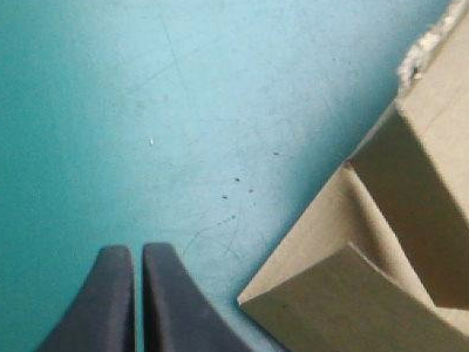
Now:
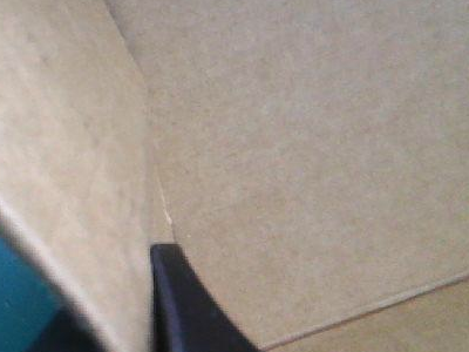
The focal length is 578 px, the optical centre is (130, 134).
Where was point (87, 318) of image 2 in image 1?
moved
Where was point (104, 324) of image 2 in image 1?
moved
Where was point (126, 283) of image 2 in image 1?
moved
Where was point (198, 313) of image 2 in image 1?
on the gripper
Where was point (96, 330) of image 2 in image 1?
moved
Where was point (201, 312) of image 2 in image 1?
on the gripper
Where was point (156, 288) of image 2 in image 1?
on the gripper
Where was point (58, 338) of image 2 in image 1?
on the gripper
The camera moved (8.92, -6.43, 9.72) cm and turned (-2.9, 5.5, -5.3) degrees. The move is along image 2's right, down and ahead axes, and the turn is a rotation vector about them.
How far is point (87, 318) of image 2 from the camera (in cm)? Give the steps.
Same point in image 1: it moved, so can't triangulate
Depth ~ 7.7 cm
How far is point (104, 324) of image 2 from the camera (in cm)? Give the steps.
Same point in image 1: it moved, so can't triangulate
Depth ~ 7.8 cm
